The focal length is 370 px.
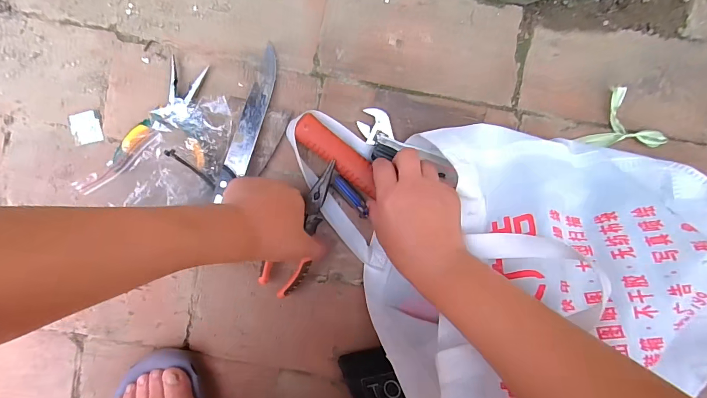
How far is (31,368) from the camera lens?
43.8 centimetres

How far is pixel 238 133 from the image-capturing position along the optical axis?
1.340 feet

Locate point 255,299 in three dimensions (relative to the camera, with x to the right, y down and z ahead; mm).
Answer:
(-115, 119, 432)

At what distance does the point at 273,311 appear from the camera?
43.1 centimetres

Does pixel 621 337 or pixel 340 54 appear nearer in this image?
pixel 621 337

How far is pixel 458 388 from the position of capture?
0.951ft

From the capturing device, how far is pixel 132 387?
0.409 metres

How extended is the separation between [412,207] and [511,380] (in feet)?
0.498

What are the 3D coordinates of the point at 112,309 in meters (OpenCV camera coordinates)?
(-0.289, 0.132, 0.438)

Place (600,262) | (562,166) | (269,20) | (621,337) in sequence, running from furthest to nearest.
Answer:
(269,20) > (562,166) > (600,262) > (621,337)

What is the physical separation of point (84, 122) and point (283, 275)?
0.290 metres

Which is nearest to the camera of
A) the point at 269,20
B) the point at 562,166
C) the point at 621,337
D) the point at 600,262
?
the point at 621,337

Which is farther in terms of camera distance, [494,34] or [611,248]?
[494,34]

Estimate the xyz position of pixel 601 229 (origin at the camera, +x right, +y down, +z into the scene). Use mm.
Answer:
(240, 29, 354)

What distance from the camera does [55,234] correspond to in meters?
0.184

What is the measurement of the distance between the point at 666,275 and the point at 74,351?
0.629m

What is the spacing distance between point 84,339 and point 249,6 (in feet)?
1.440

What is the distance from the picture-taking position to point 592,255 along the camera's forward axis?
34.6 cm

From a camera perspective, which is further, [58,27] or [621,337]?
[58,27]

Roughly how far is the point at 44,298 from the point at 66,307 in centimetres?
1.9

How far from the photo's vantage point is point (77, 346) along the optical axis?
1.431 feet

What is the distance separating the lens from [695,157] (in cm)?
43.5

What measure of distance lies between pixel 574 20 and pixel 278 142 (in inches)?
14.84
